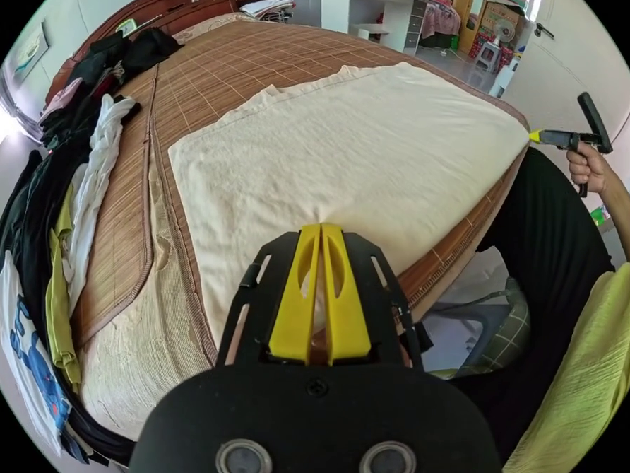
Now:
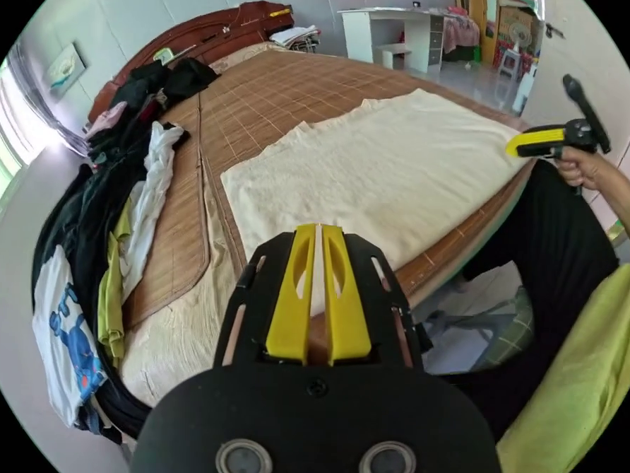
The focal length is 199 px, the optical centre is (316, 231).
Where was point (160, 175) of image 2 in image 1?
[104, 155]
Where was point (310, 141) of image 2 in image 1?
[278, 106]
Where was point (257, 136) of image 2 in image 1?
[215, 102]
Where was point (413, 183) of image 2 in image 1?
[410, 159]
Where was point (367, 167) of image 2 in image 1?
[351, 138]
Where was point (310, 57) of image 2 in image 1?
[282, 26]
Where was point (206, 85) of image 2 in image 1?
[167, 56]
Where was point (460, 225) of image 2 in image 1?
[470, 213]
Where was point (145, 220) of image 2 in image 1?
[87, 210]
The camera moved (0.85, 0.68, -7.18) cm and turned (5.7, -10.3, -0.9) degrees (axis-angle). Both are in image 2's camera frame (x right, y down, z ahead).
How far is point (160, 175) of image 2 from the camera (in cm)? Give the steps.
Same point in image 1: (104, 155)
Lens distortion: too large to triangulate
Estimated depth ≈ 44.2 cm
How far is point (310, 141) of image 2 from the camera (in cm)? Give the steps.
Same point in image 1: (278, 106)
Lens distortion: too large to triangulate
Estimated depth ≈ 41.3 cm
